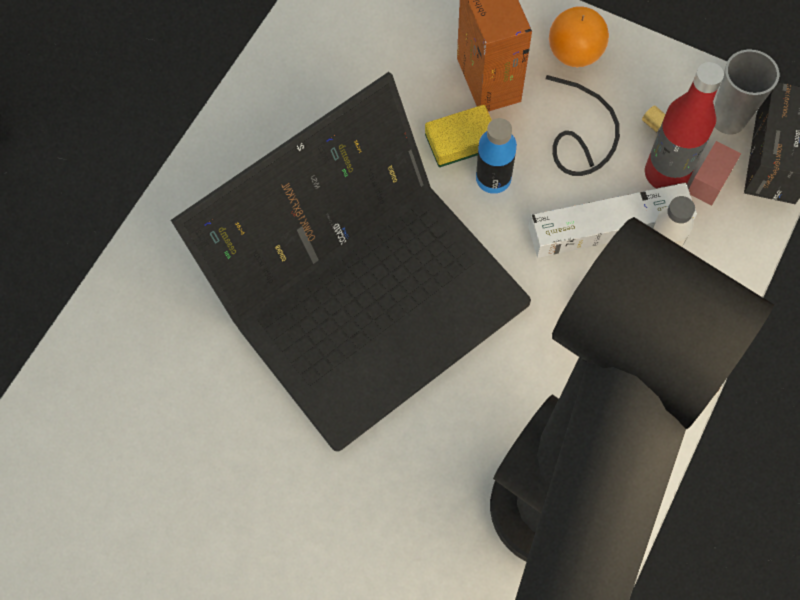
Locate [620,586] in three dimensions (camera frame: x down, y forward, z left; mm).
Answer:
(209, 783, -161)

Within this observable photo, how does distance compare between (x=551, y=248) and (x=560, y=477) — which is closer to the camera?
(x=560, y=477)

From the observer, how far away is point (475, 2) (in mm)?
1333

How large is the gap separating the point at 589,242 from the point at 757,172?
0.746 ft

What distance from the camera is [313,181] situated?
1.286m

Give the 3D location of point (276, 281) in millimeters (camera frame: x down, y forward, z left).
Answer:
(-23, 1340, 154)

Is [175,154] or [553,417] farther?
[175,154]

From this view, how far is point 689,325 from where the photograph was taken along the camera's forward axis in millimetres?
715

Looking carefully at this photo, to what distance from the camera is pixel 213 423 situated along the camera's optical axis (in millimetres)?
1308

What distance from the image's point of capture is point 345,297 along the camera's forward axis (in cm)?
135.1

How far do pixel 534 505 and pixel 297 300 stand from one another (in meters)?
0.442

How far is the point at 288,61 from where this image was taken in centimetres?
149.9

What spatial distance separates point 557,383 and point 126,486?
536 millimetres

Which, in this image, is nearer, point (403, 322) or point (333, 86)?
point (403, 322)

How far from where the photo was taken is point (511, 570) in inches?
48.64

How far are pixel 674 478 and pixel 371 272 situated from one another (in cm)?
44.8

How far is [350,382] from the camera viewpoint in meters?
1.311
